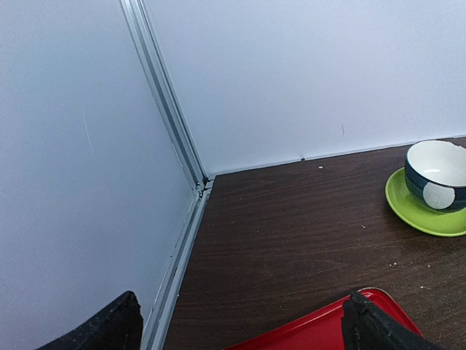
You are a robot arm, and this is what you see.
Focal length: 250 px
Q: Along the line the hand is pointing, how far ahead of the fingertips does the plate @ column 429, row 222 lie?
[A] 37.9 cm
[B] 22.8 cm
[C] 13.7 cm
A: [C]
Q: Quick sanity check: is the blue-white bowl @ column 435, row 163 closer than 20 cm to the end effector tips?
[A] Yes
[B] No
A: [B]
Q: In this picture, the plate @ column 429, row 222 is left of the gripper or right?
[A] right
[B] left
A: [A]
